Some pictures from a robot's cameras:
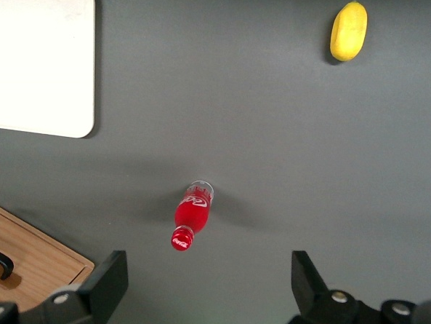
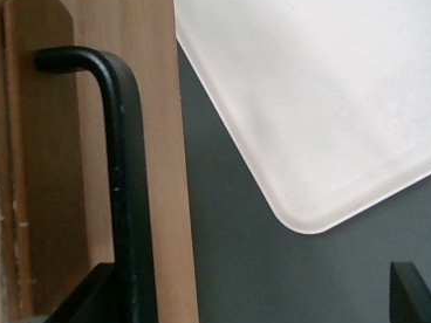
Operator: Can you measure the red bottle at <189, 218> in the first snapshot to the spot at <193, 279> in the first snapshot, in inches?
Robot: Approx. 10.2 inches
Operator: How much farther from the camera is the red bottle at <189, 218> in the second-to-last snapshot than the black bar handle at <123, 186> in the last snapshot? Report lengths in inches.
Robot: 10.8 inches
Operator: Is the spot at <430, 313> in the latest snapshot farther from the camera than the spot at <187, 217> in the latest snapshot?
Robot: Nope
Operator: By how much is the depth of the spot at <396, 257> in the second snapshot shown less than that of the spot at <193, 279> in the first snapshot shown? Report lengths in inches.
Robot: 9.3 inches
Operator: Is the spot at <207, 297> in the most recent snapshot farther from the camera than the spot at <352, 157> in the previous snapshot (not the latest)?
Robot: Nope
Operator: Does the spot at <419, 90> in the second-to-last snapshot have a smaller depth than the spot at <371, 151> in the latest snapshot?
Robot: Nope
